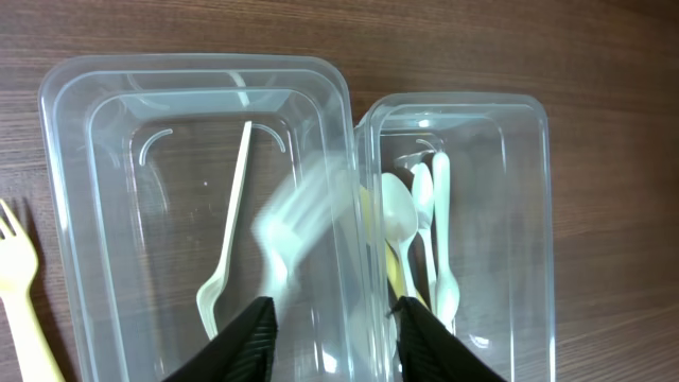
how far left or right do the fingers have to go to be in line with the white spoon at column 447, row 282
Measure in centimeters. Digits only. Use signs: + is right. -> 9.8
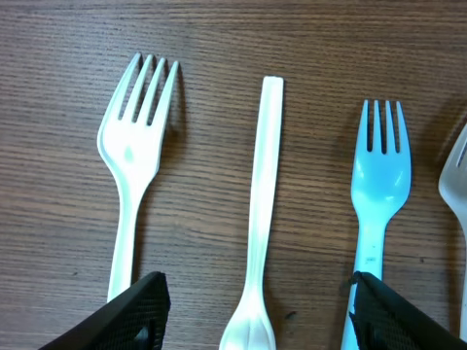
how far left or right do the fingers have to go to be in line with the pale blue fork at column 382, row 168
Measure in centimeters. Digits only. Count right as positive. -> 5.3
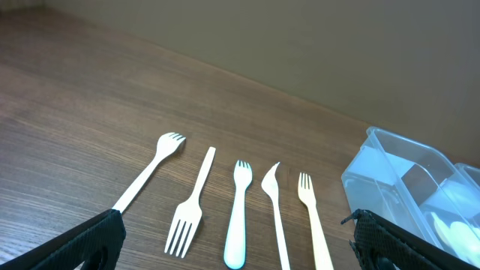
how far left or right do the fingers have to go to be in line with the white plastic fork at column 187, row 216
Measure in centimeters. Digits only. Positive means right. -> -5.7
